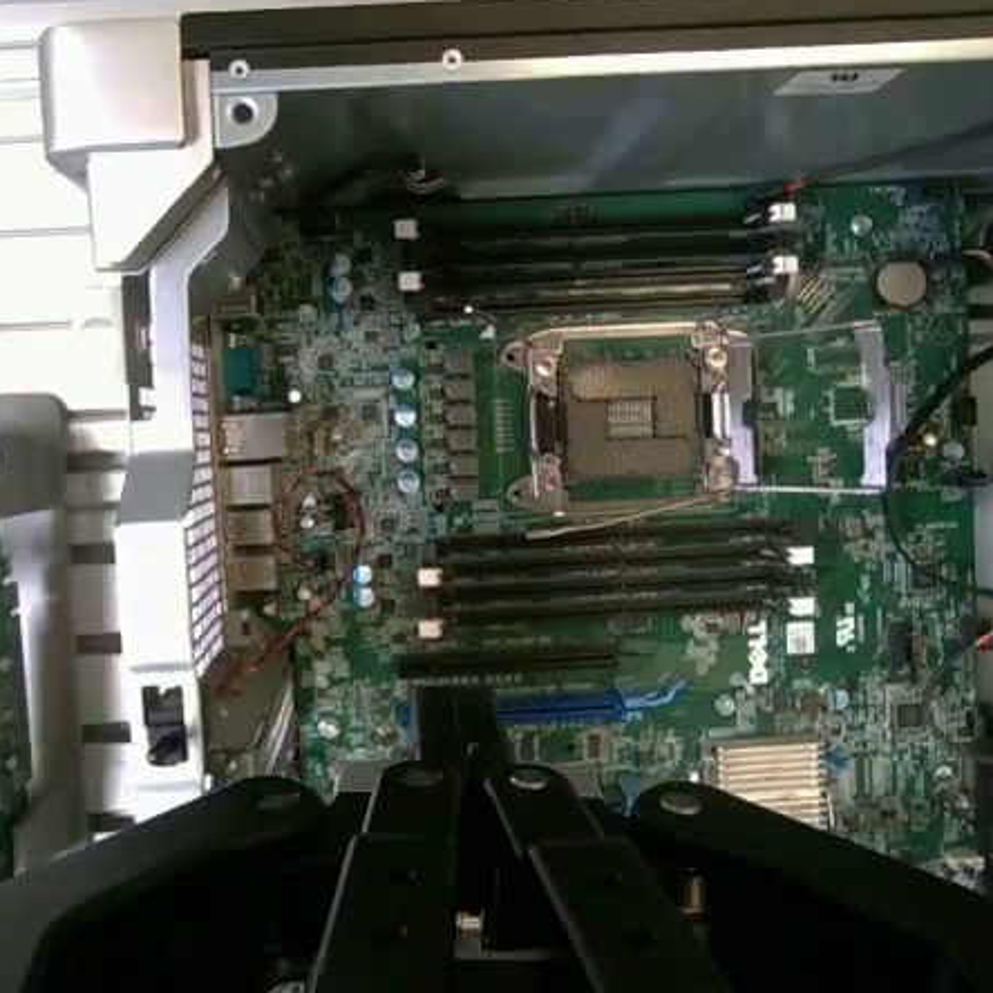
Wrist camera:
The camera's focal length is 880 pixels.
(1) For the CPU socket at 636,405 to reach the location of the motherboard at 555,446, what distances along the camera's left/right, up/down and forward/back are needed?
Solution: 1.3in to the left, 0.6in down, 0.0in back
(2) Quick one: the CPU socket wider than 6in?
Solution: no
